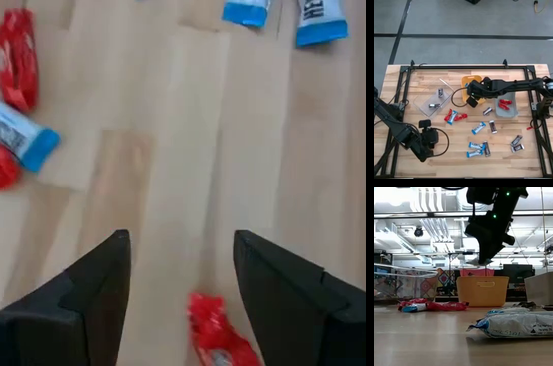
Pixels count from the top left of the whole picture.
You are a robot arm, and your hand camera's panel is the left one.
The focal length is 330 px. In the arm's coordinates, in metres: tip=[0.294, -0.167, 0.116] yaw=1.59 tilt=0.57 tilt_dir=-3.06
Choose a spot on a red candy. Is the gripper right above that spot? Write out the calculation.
Red candy: pixel (217, 331)
Spot straight below the gripper: (175, 251)
Error right in the picture ≈ 0.024 m
Error up in the picture ≈ -0.046 m
Picture right, in the arm's axes = (cos(yaw), sin(yaw)) = (cos(1.59), sin(1.59)) = (-0.019, 1.000)
Picture up, in the arm's axes = (-sin(yaw), cos(yaw)) = (-1.000, -0.019)
Move = error right × picture right + error up × picture up = 0.024 × (-0.019, 1.000) + (-0.046) × (-1.000, -0.019) = (0.046, 0.025) m
Goal = tip + move = (0.294, -0.167) + (0.046, 0.025) = (0.340, -0.142) m
Length of the move = √(0.046² + 0.025²) = 0.052 m
Lined up (within 0.02 m)? 0.052 ≥ 0.02, so no
